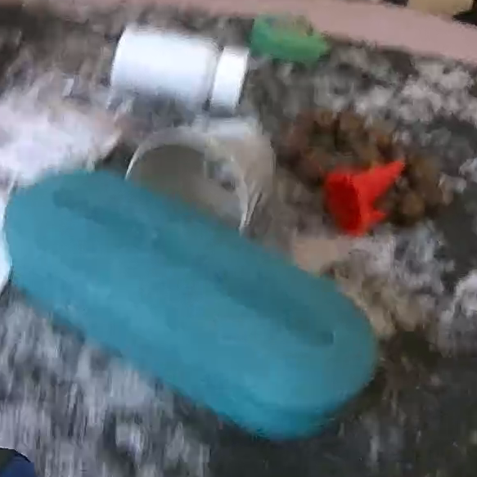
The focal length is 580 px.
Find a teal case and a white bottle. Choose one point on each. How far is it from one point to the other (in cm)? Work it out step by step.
Teal case: pixel (203, 308), depth ≈ 19.8 cm
White bottle: pixel (189, 69), depth ≈ 32.7 cm
Gap in the image plane ≈ 13.6 cm
Depth gap = 32.7 − 19.8 = 12.9 cm
Distance = √(gap in the image plane² + depth gap²) = √(13.6² + 12.9²) = 18.7 cm
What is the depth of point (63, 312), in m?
0.204
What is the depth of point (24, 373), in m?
0.197
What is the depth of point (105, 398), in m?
0.200
